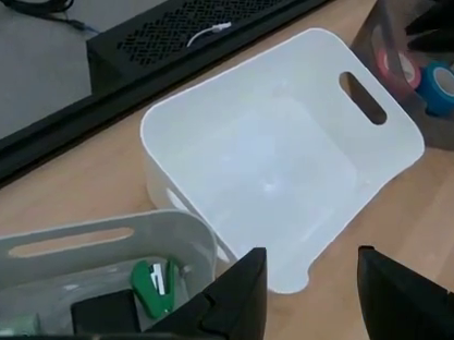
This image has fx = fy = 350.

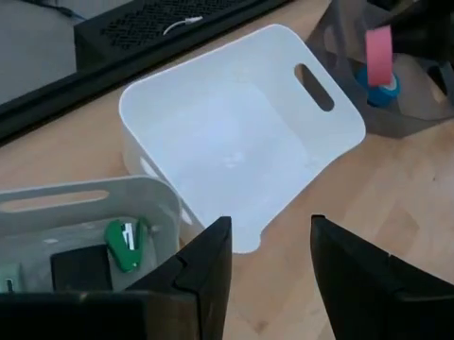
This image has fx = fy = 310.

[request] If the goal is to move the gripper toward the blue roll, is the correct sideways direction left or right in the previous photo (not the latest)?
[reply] right
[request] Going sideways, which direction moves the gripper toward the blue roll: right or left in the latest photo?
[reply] right
